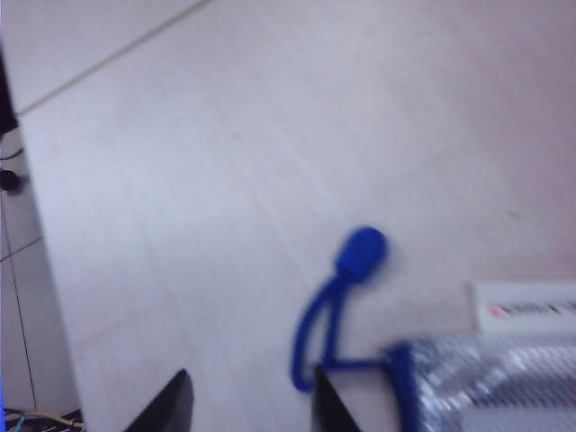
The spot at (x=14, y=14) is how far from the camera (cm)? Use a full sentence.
The spot at (x=14, y=14) appears at a camera distance of 25.1 centimeters.
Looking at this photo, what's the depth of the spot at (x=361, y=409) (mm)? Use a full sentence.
From the lens, the spot at (x=361, y=409) is about 138 millimeters away.
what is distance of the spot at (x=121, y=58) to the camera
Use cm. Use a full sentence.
The spot at (x=121, y=58) appears at a camera distance of 21.5 centimeters.
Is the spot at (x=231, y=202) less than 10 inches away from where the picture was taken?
Yes
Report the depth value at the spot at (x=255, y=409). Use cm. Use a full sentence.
In this image, the depth of the spot at (x=255, y=409) is roughly 14.7 centimeters.
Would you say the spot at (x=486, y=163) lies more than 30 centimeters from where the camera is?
No
